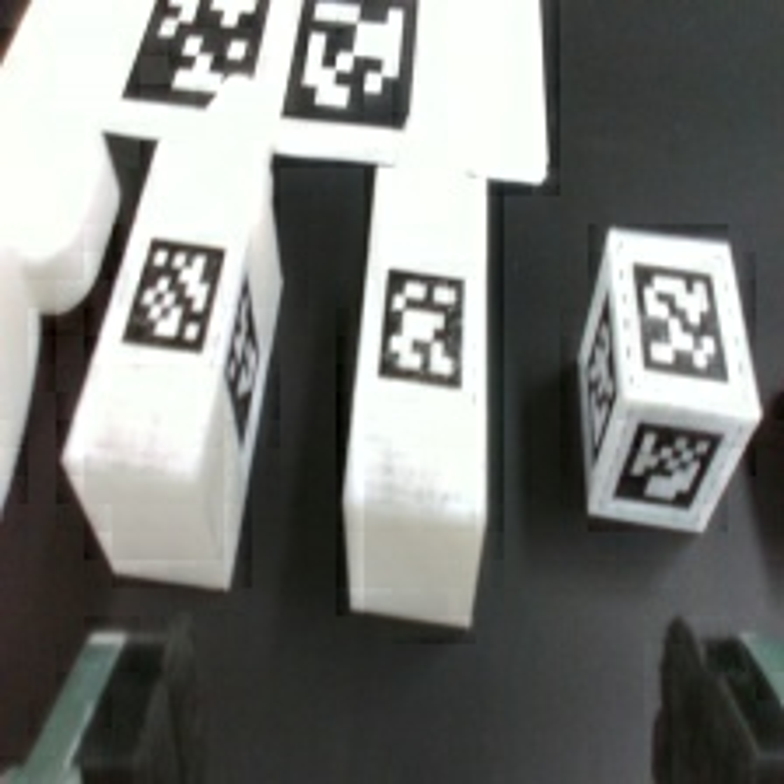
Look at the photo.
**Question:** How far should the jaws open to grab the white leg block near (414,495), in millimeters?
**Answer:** Approx. 30 mm.

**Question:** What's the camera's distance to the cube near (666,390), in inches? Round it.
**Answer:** Approx. 5 in.

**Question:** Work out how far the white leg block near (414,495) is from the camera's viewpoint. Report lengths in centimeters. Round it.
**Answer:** Approx. 12 cm.

